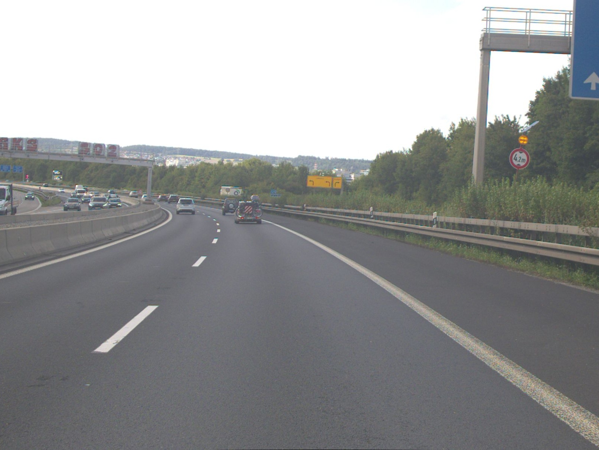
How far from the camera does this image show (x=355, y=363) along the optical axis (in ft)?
40.5

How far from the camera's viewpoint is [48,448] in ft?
26.4

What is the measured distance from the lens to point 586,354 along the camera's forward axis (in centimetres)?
1329

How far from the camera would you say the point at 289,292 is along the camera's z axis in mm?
21850

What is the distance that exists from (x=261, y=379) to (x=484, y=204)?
30.2 meters

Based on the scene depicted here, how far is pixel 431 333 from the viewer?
15.2 metres

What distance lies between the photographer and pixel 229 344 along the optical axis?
13827mm

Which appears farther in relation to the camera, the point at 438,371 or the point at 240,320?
the point at 240,320

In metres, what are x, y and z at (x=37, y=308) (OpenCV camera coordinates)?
(-3.69, 1.17, 18.14)

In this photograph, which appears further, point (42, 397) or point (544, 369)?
point (544, 369)

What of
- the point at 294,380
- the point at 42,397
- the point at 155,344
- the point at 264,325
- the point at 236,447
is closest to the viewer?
the point at 236,447

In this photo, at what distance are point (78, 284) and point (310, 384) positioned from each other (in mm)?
13059

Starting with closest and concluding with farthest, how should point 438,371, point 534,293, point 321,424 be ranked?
point 321,424, point 438,371, point 534,293

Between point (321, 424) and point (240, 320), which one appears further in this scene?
point (240, 320)

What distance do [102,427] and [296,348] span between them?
5034 mm

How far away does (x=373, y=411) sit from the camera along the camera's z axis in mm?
9512

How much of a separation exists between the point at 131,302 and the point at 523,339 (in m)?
6.95

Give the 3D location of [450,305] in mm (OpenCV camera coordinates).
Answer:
(2276, 1203, 19341)

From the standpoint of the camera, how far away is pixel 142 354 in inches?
512

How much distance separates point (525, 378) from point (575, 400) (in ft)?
4.13

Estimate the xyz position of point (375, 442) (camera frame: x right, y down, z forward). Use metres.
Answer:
(0.48, 1.37, 8.15)

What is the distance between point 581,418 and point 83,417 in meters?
3.57

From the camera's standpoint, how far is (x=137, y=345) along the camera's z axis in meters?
13.8
